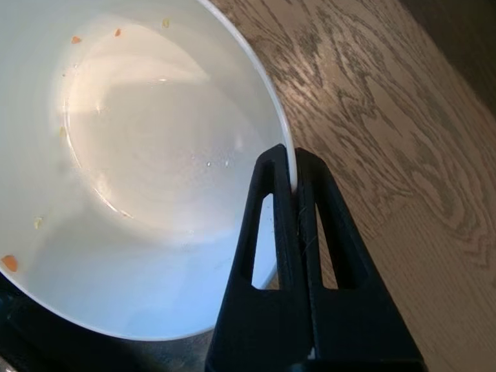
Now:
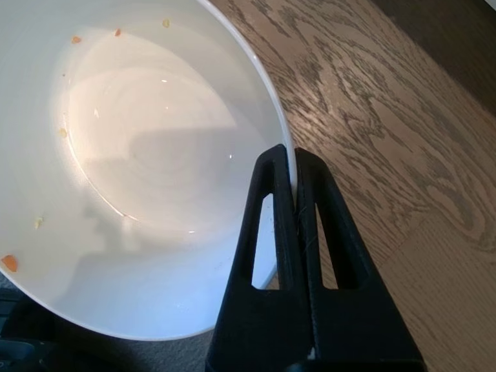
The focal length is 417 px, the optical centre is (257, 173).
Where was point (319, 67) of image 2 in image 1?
[318, 39]
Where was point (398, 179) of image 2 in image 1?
[385, 161]
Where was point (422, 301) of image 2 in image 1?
[394, 283]
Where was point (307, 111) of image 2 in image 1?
[301, 83]
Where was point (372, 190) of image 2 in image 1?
[358, 171]
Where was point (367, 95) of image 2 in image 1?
[363, 74]
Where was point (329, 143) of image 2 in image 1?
[320, 118]
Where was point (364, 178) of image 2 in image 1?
[352, 158]
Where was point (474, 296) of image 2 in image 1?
[444, 282]
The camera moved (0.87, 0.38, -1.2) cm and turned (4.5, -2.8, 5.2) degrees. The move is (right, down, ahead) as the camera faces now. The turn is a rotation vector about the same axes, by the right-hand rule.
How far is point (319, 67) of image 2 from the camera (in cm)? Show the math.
Same point in image 1: (318, 39)
Lens distortion: small
With the camera's turn undone = (318, 39) rotated by (-4.5, 2.8, -5.2) degrees = (327, 68)
Disparity in x = 327 - 319 = 8 px, too small to triangulate
Depth by eye: about 59.9 cm
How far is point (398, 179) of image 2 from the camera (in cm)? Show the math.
Same point in image 1: (385, 161)
Lens distortion: small
With the camera's turn undone = (385, 161) rotated by (-4.5, 2.8, -5.2) degrees = (407, 181)
Disparity in x = 407 - 398 = 9 px, too small to triangulate
Depth by eye: about 60.7 cm
